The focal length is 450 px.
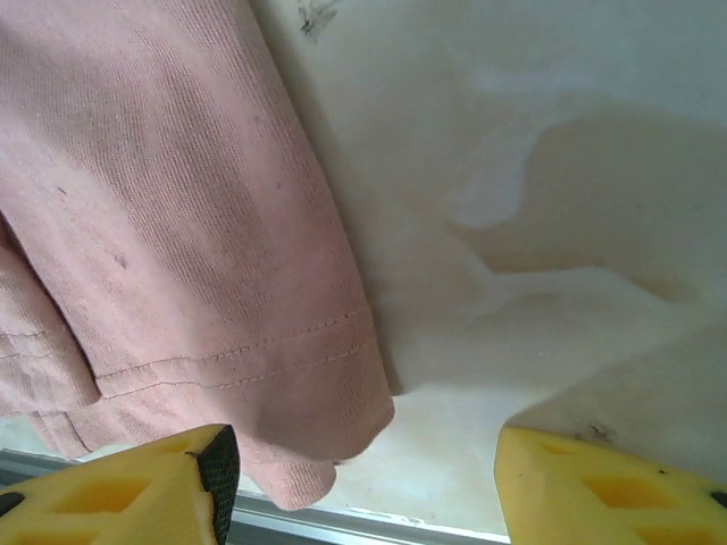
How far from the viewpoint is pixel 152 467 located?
7.2 centimetres

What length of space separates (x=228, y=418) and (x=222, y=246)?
0.04 meters

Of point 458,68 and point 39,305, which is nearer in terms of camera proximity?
point 458,68

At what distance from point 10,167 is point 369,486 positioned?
0.391ft

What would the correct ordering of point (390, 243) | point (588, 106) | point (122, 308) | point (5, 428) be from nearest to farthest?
point (588, 106) → point (390, 243) → point (122, 308) → point (5, 428)

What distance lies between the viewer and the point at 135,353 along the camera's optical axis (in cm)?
12.5

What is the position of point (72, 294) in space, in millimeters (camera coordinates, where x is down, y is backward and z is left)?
(5, -125, 82)

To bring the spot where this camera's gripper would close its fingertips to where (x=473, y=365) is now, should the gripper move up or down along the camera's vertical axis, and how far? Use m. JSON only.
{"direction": "up", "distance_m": 0.019}

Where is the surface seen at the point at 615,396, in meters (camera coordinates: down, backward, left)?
(0.020, -0.076, -0.043)

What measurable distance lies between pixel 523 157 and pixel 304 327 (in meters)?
0.05

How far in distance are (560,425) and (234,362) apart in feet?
0.22

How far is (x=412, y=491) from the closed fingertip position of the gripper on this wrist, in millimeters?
24

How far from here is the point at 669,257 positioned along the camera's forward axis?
63mm

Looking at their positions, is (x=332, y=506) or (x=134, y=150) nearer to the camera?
(x=134, y=150)

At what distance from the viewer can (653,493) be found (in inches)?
2.60

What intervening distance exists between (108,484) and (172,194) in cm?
5.3

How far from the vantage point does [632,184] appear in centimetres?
6.2

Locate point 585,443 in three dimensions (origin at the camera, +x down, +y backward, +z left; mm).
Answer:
(30, -79, -40)

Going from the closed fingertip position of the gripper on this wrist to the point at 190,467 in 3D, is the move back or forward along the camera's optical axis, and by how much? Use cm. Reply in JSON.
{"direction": "back", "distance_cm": 2.0}

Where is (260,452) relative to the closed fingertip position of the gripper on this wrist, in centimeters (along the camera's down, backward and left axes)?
(0.4, -0.8, 2.4)

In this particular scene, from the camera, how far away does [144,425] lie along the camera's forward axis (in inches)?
5.30

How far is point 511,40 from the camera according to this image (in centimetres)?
6.1

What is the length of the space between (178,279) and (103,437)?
9.1cm

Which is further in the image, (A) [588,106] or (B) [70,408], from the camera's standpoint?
(B) [70,408]

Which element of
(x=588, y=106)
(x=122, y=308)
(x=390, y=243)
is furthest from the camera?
(x=122, y=308)

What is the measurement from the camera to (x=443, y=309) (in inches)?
3.26

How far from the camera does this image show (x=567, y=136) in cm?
6.3
